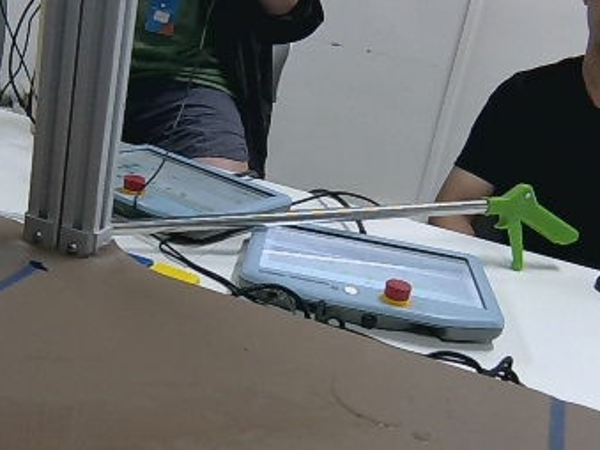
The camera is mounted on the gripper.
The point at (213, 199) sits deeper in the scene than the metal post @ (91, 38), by 20 inches.
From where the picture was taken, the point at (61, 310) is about 22 inches away.
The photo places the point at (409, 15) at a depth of 96 inches.
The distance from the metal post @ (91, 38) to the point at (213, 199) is 20 inches.
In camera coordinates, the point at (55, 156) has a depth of 25 inches.
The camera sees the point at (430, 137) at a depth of 98 inches.
